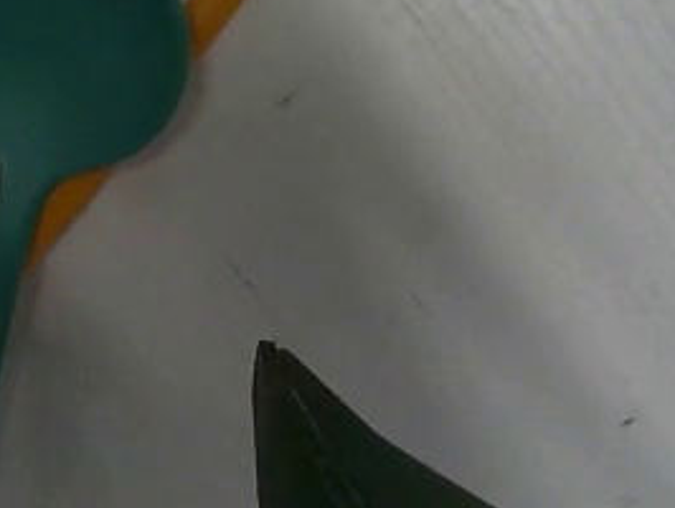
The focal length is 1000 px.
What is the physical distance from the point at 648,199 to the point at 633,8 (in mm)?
30

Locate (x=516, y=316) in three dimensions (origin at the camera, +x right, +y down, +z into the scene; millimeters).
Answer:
(29, 11, 176)

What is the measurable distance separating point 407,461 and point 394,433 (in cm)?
8.2

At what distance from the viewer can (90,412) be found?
0.178 metres

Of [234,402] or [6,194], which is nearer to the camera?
[6,194]

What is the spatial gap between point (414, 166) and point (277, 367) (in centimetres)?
4.9

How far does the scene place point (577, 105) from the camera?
0.164m

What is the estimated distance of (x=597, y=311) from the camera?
176 mm

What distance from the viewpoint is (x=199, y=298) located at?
0.172 m

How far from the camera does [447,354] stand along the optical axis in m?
0.178

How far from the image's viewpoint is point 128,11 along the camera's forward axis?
0.454 ft

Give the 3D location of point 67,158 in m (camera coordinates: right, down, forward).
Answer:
(-0.043, -0.015, 0.153)

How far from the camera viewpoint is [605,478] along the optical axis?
0.187m

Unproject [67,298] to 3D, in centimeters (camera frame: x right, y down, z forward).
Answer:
(-4.8, 0.8, 17.1)

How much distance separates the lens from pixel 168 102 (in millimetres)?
147

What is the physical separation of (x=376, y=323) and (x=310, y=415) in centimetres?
6.4

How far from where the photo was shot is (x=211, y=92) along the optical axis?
160 mm

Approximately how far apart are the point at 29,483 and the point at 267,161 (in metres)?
0.078

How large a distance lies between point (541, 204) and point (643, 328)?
0.093ft
